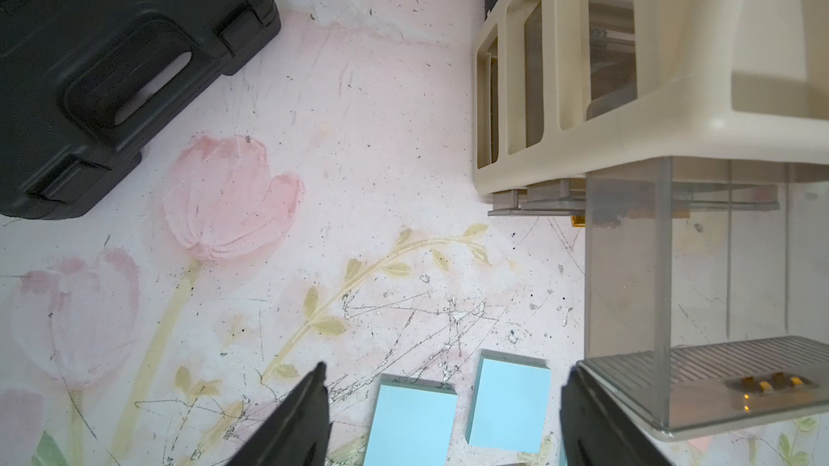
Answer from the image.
In my own camera frame, to point at the flat black case at pixel column 99, row 47 I have to go up.
Seen from the wrist camera, the flat black case at pixel column 99, row 47 is offset from the fingertips by 0.243m to the left.
The forward offset of the flat black case at pixel column 99, row 47 from the gripper's fingertips along the tool axis is 0.194m.
